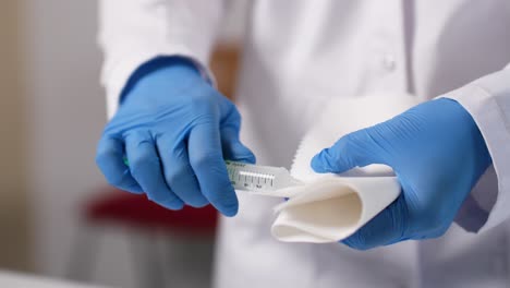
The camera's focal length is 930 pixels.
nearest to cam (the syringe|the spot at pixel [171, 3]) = the syringe
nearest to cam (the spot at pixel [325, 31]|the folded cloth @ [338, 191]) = the folded cloth @ [338, 191]
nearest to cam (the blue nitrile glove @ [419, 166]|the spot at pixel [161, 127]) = the blue nitrile glove @ [419, 166]
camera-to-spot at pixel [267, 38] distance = 91 cm
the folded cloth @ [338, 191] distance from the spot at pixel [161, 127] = 18 cm
